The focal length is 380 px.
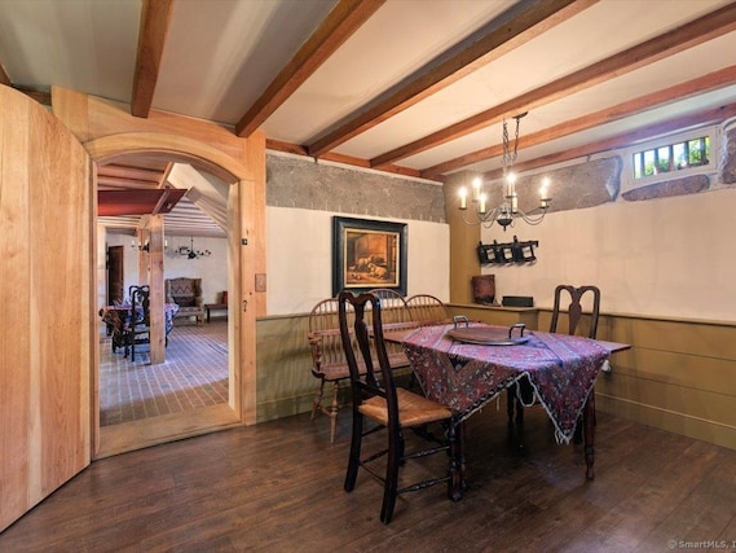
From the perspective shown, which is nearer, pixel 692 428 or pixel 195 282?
pixel 692 428

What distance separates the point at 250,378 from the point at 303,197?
5.63 ft

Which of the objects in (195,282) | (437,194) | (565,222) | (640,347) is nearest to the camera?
(640,347)

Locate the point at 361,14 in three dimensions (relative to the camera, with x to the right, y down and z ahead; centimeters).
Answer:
(-3, -115, 165)

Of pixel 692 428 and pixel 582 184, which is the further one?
pixel 582 184

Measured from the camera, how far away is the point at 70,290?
2.36m

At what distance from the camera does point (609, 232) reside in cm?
346

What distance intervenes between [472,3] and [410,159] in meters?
2.33

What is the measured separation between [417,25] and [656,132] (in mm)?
2474

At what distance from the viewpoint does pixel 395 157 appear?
378cm

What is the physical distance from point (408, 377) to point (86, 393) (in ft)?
9.31

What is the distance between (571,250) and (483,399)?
8.13 ft

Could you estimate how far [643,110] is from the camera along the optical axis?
2.67m

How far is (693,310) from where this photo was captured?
296 centimetres

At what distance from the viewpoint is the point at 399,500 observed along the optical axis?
6.86 feet

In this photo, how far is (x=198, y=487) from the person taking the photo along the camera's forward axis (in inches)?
88.3

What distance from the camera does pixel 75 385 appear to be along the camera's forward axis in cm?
238

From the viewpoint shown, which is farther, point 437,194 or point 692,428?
point 437,194

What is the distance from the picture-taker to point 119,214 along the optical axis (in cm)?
536

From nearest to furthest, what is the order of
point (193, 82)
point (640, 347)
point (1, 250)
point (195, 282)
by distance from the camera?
point (1, 250)
point (193, 82)
point (640, 347)
point (195, 282)

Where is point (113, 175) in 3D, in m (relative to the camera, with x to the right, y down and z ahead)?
(-2.98, -1.18, 4.41)

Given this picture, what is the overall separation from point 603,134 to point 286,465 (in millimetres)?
3670

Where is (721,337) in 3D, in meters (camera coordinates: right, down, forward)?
(2.60, 0.45, 2.76)
